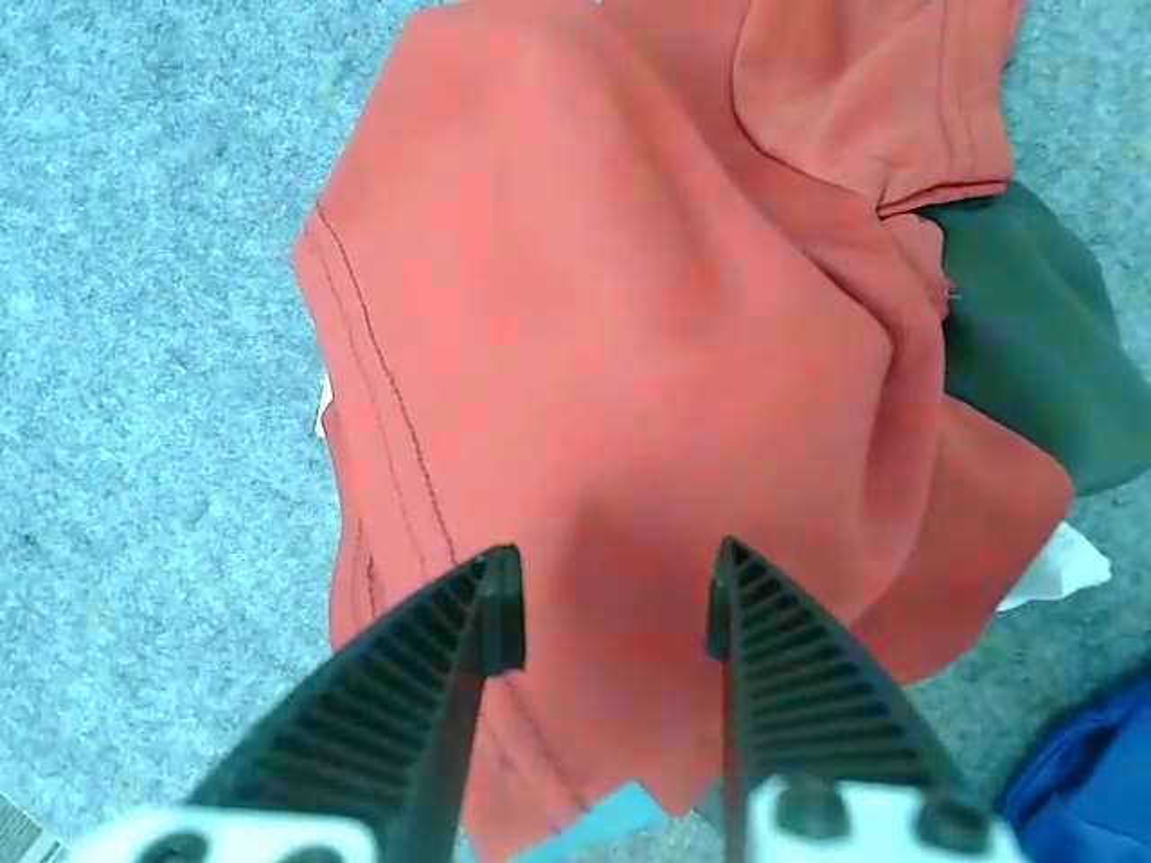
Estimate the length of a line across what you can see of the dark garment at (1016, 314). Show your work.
True span ~ 7.9 cm
Opposite edges: (968, 201), (1094, 494)
Span in pixels = sqrt((1094 - 968)**2 + (494 - 201)**2) = 319 px
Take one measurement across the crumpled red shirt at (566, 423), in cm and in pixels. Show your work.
True span ~ 13.6 cm
Opposite edges: (329, 446), (943, 387)
Span in pixels = sqrt((943 - 329)**2 + (446 - 387)**2) = 617 px
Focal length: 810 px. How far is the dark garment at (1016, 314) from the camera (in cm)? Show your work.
Depth = focal length * true span / span in pixels = 810 * 7.9 / 319 = 20.1 cm
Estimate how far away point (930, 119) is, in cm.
22.2
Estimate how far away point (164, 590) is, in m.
0.27
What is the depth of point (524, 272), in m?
0.16
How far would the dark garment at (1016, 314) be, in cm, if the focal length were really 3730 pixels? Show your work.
Depth = focal length * true span / span in pixels = 3730 * 7.9 / 319 = 92.4 cm
